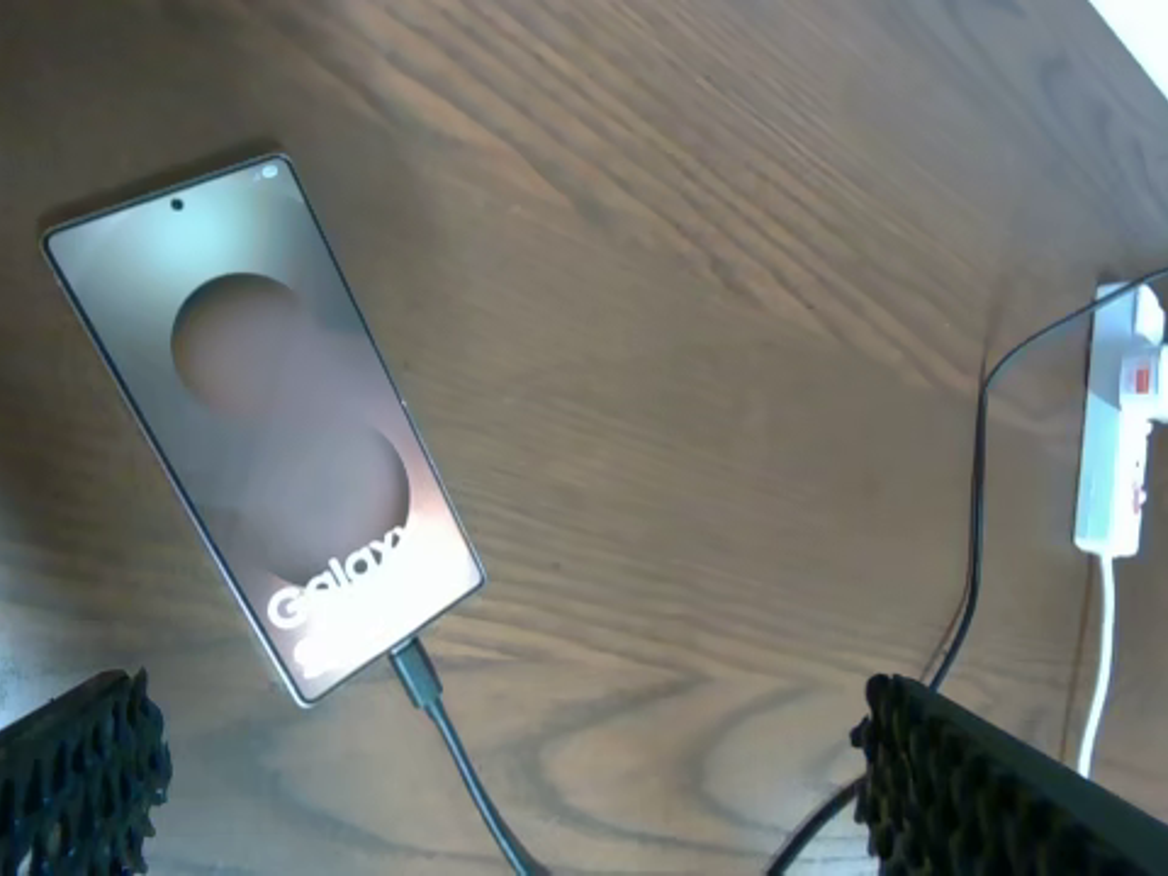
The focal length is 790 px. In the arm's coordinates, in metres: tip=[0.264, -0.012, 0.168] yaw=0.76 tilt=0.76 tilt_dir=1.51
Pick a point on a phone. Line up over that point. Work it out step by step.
Phone: pixel (198, 276)
Going straight down, the gripper lands at: (191, 563)
Error right in the picture ≈ -0.002 m
Error up in the picture ≈ 0.087 m
Picture right, in the arm's axes = (cos(yaw), sin(yaw)) = (cos(0.76), sin(0.76)) = (0.725, 0.689)
Picture up, in the arm's axes = (-sin(yaw), cos(yaw)) = (-0.689, 0.725)
Move = error right * picture right + error up * picture up = -0.002 * (0.725, 0.689) + 0.087 * (-0.689, 0.725) = (-0.061, 0.062) m
Target = tip + move = (0.264, -0.012) + (-0.061, 0.062) = (0.203, 0.050) m
Distance to move = sqrt((-0.061)^2 + 0.062^2) = 0.087 m
Lined up already (within 0.02 m)? 0.087 >= 0.02, so no
